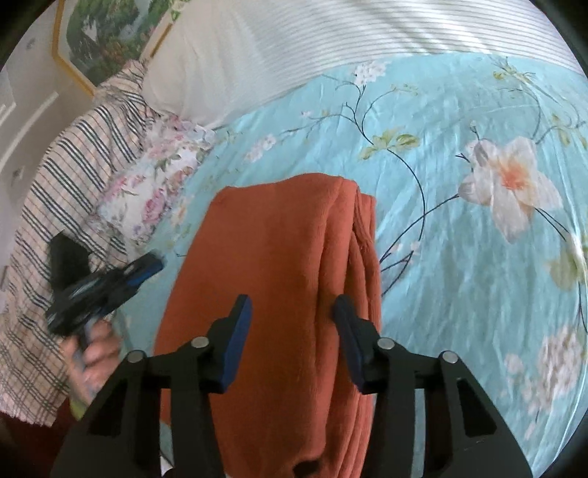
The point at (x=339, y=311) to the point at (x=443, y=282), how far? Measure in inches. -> Approx. 3.4 inches.
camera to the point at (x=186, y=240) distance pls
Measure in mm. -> Approx. 380 millimetres.
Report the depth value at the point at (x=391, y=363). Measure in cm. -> Approx. 6.5 centimetres.
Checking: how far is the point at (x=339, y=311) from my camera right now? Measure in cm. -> Approx. 10.8 centimetres.
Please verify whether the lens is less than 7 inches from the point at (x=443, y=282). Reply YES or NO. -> YES.
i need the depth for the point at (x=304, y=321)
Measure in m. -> Approx. 0.121 metres.
